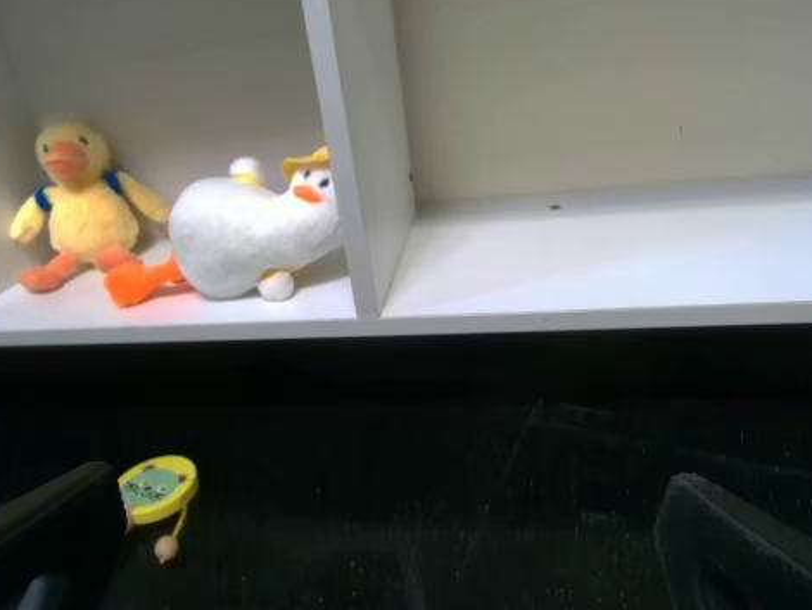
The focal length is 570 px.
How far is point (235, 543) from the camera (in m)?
0.31
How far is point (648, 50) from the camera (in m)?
0.41
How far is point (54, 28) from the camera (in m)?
0.43
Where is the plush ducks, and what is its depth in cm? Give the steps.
Pixel: (247, 230)
Edge pixels: (212, 178), (228, 296)
Apparent size = √((228 − 212)² + (296 − 178)²) = 119 px
Real size ≈ 7.6 cm
Distance from the camera = focal length × real size ÷ apparent size = 570 × 7.6 ÷ 119 = 36.4 cm
